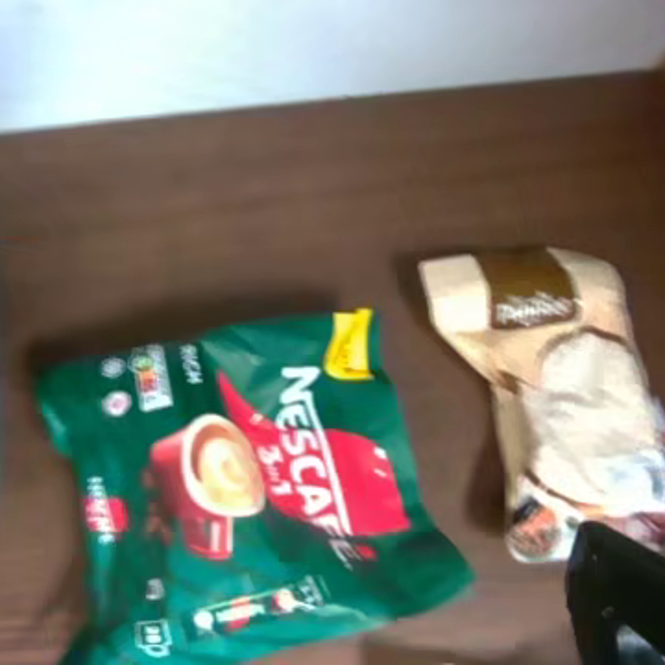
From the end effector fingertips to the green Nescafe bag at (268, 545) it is 9.0 inches.
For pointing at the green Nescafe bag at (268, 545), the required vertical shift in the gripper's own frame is down.
